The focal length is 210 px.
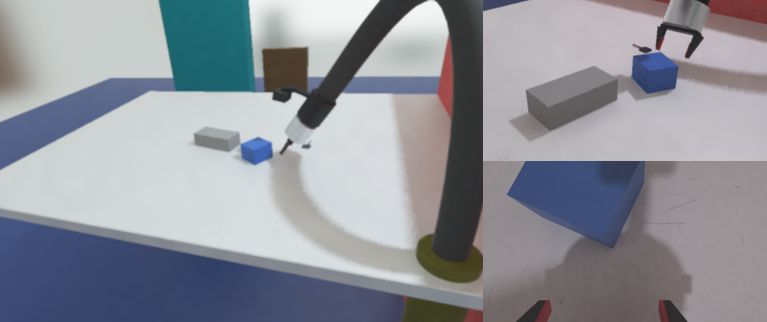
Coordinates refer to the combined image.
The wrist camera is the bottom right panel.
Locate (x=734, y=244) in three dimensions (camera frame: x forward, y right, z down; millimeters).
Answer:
(150, 79, 2)

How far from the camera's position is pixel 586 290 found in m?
0.151

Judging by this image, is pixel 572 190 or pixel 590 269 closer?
pixel 572 190

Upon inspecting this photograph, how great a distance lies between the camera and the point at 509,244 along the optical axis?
0.528ft

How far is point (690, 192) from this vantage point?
159mm

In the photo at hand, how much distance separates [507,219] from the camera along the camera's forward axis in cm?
16.5

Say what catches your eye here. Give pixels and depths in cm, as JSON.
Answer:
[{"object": "block", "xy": [581, 194], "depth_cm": 11.7}]

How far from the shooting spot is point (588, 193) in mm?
117

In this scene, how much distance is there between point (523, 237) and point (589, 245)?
0.174 feet

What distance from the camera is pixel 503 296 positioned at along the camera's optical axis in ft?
0.505

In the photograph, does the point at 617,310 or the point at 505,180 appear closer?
the point at 617,310

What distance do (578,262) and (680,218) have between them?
0.083m

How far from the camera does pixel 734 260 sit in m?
0.148

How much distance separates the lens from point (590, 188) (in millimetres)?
117

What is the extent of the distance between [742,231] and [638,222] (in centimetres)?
7.5

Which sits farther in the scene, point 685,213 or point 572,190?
point 685,213

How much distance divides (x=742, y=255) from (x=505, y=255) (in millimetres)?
176

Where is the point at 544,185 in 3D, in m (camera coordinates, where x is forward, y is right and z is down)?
(0.119, -0.046, -0.032)
